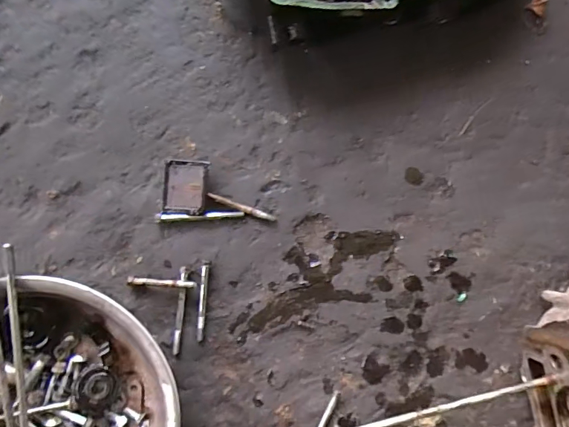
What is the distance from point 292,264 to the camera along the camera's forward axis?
0.351 meters

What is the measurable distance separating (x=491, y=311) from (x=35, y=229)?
38.2cm

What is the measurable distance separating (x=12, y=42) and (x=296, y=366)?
13.70 inches

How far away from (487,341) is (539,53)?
0.832ft

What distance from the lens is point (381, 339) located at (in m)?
0.353

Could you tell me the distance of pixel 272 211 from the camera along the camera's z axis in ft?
1.145

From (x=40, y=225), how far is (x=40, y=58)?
0.440 feet

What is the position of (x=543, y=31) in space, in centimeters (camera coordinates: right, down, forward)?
(22.6, -15.9, 36.8)

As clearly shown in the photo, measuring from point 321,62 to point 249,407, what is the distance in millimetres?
294

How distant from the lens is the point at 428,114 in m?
0.363

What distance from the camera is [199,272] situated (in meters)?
0.340

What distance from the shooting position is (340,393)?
1.156ft

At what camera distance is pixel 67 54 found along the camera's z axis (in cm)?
34.4

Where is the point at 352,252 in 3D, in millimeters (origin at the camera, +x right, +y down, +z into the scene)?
(57, 33, 353)

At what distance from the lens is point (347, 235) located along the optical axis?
0.354 metres

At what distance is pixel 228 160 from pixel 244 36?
0.344 ft

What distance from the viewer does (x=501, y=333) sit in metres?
0.361

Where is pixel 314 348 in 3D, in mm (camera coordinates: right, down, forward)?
(25, 112, 352)
